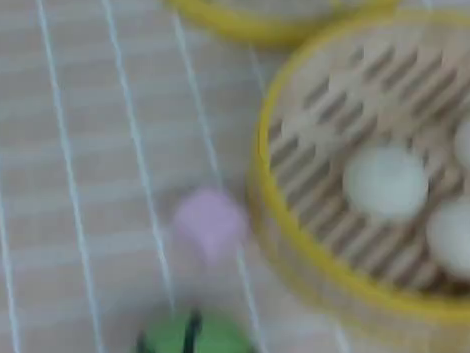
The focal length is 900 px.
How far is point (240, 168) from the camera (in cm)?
59.3
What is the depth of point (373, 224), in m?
0.553
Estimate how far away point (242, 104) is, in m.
0.616
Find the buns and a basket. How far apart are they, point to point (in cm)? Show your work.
Buns: pixel (385, 180), depth ≈ 53.5 cm
Basket: pixel (261, 170), depth ≈ 52.6 cm
Offset in the image plane ≈ 7.4 cm
Depth offset = 53.5 - 52.6 = 0.9 cm
Total distance = sqrt(offset in the image plane^2 + depth offset^2) = sqrt(7.4^2 + 0.9^2) = 7.5 cm
